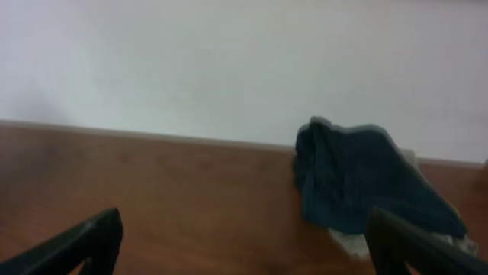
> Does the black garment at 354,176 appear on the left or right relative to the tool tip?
Right
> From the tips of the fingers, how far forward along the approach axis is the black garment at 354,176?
12.4 inches
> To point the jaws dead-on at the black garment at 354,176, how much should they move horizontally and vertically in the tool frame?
8.2 inches right, 7.3 inches down
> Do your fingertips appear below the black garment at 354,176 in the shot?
Yes
